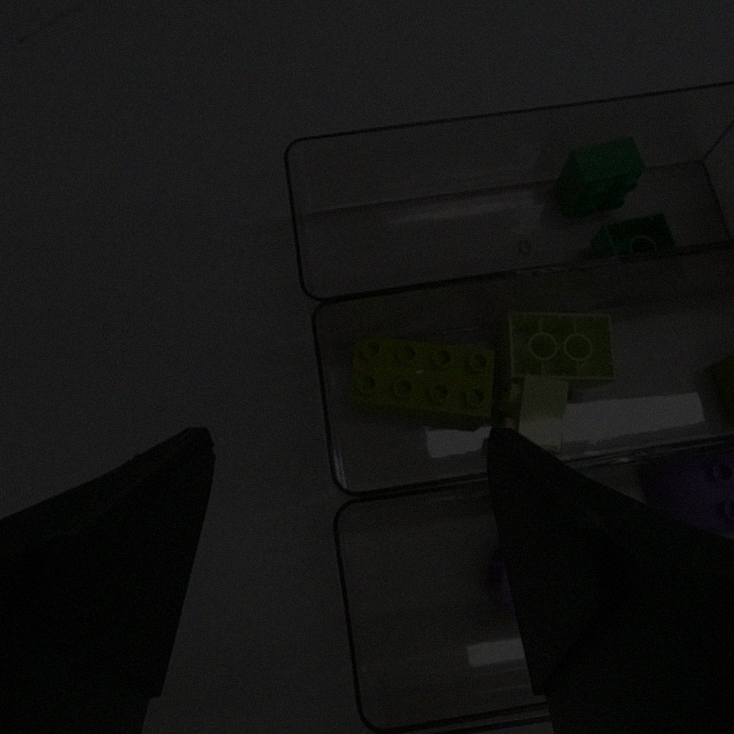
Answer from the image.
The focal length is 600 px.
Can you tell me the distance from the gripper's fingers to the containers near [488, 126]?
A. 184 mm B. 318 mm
A
